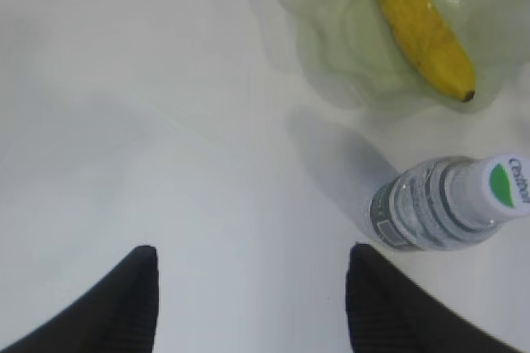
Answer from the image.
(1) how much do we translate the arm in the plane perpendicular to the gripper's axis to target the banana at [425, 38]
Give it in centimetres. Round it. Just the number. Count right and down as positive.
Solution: [+15, -4]
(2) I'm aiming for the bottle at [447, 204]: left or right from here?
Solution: right
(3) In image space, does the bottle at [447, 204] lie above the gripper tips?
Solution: yes
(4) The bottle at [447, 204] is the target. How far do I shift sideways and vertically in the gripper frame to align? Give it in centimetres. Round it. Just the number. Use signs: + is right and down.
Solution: [+11, +4]
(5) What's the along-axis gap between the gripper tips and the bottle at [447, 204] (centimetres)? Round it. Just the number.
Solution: 12
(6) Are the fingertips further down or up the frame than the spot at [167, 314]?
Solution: up
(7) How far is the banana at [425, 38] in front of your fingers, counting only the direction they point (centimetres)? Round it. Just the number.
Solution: 29
